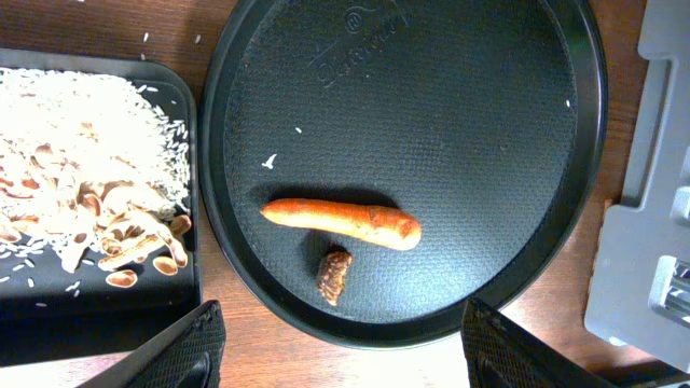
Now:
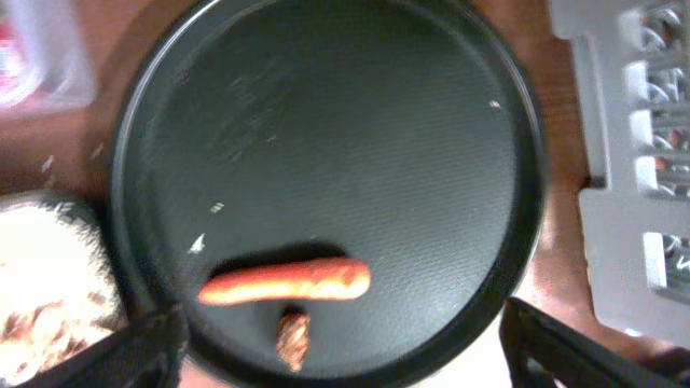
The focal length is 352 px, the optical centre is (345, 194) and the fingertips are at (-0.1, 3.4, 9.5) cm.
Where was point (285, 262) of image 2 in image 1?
[348, 202]
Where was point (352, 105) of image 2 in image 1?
[447, 65]
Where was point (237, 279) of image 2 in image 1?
[302, 206]
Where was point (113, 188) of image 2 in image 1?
[210, 83]
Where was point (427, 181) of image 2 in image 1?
[489, 159]
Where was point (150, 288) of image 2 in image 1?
[217, 192]
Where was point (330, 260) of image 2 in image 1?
[389, 210]
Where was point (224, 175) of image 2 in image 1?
[314, 99]
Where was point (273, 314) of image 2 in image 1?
[318, 249]
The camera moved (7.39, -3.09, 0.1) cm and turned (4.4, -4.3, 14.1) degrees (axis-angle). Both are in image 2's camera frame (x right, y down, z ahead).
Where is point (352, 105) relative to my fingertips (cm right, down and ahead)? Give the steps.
Match in image 1: (447, 65)
Lens distortion: small
With the camera's turn undone = (447, 65) rotated by (-4.4, 4.3, -14.1) degrees = (441, 68)
Disparity in x = 441 − 352 = 89 px
Pixels from centre = 441 − 345 = 96 px
Depth = (focal length × move right − pixels from centre × move ahead) / disparity = (352 × 7.39 − 96 × 0.1) / 89 = (2601.28 − 9.6) / 89 = 2591.68 / 89 = 29.1 cm
Right of the camera = (x − centre x) × depth / focal length = (352 − 345) × 29.1 / 352 = 0.6 cm
Down from the camera = (y − centre y) × depth / focal length = (105 − 194) × 29.1 / 352 = -7.4 cm
From the fingertips = (right, down, depth) − fingertips = (0.6, -7.4, 29.1) − (-0.1, 3.4, 9.5) = (0.7, -10.8, 19.6) cm
Between the fingers? no
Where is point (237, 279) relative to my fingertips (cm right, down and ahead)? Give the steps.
Match in image 1: (302, 206)
Lens distortion: small
With the camera's turn undone = (302, 206) rotated by (-4.4, 4.3, -14.1) degrees = (336, 240)
Disparity in x = 336 − 237 = 99 px
Pixels from centre = 336 − 345 = -9 px
Depth = (focal length × move right − pixels from centre × move ahead) / disparity = (352 × 7.39 − (-9) × 0.1) / 99 = (2601.28 − (-0.9)) / 99 = 2602.18 / 99 = 26.3 cm
Right of the camera = (x − centre x) × depth / focal length = (237 − 345) × 26.3 / 352 = -8.1 cm
Down from the camera = (y − centre y) × depth / focal length = (279 − 194) × 26.3 / 352 = 6.4 cm
From the fingertips = (right, down, depth) − fingertips = (-8.1, 6.4, 26.3) − (-0.1, 3.4, 9.5) = (-8.0, 3.0, 16.8) cm
Between the fingers? no
